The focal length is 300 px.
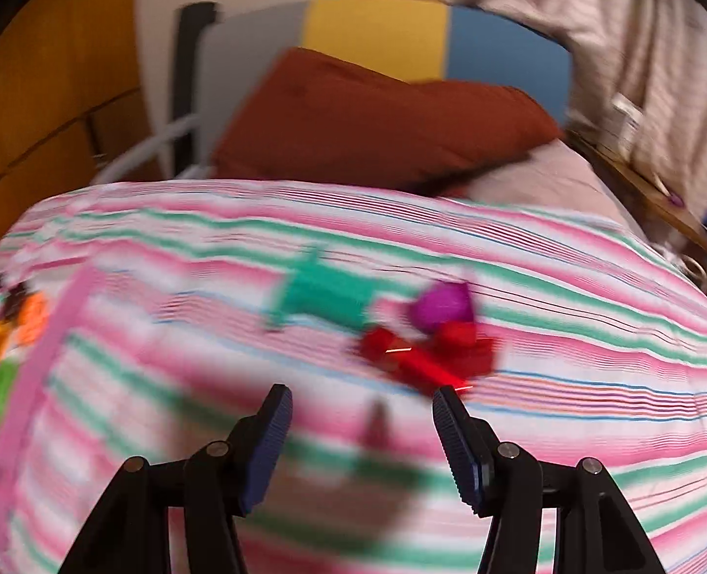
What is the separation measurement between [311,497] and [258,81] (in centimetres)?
95.2

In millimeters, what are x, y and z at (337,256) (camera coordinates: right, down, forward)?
(-14, -26, 254)

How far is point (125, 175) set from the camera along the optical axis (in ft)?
1.878

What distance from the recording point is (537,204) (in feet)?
1.277

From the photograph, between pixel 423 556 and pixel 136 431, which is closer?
pixel 423 556

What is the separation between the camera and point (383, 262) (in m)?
0.252

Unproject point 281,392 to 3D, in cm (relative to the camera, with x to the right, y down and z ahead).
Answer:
(-2.7, 3.9, 10.5)

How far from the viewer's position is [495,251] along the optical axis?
27.3 centimetres

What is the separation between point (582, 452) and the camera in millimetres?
138

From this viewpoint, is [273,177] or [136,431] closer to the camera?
[136,431]

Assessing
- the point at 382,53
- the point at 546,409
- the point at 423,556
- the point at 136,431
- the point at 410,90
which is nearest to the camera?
the point at 423,556

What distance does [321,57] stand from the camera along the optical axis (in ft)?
1.293

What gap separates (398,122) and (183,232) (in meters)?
0.306

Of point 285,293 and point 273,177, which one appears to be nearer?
point 285,293

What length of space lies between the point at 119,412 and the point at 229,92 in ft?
3.030

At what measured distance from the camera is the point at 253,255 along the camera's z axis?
24.9cm

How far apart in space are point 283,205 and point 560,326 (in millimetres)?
293

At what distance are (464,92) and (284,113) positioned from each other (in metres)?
0.279

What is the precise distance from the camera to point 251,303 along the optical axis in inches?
8.36

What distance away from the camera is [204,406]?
156mm

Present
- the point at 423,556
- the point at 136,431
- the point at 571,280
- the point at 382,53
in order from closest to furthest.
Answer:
the point at 423,556 → the point at 136,431 → the point at 571,280 → the point at 382,53

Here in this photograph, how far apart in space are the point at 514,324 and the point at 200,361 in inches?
9.15

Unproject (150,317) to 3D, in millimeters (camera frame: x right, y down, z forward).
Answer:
(-167, 21, 206)
